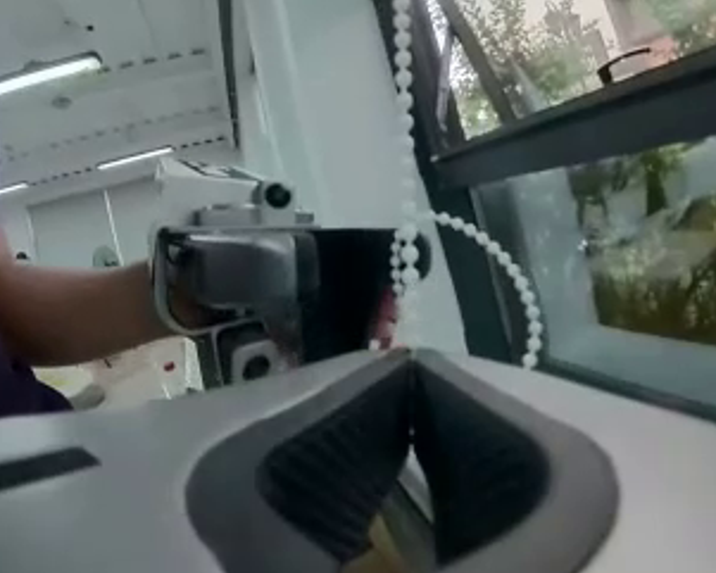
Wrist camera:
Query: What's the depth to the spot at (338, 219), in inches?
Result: around 31.1 in
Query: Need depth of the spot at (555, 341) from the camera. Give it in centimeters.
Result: around 99.0 cm
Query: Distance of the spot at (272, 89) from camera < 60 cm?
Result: no
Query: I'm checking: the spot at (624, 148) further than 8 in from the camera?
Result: yes
